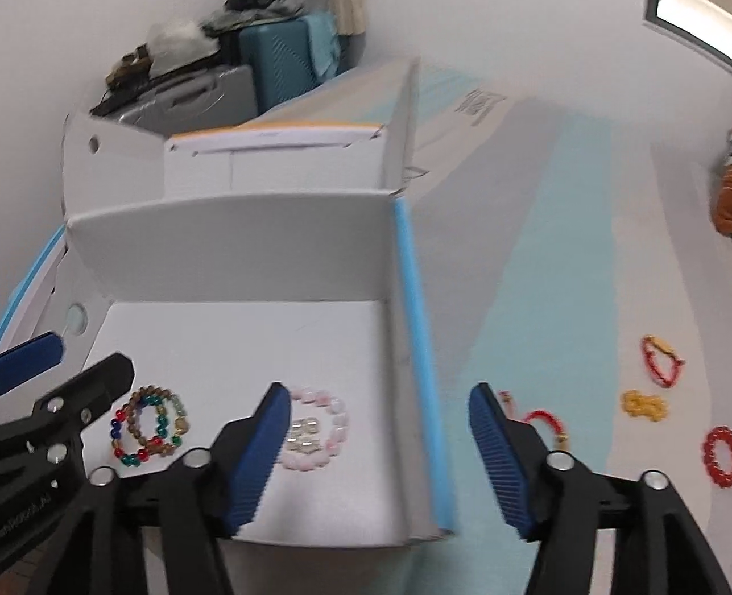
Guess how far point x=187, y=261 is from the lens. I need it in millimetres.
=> 297 mm
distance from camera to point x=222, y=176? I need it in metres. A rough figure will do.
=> 0.46 m
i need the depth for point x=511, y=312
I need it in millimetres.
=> 329 mm
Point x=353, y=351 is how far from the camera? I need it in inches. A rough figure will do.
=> 12 in
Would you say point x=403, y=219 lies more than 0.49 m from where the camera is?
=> No
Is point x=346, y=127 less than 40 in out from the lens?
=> Yes
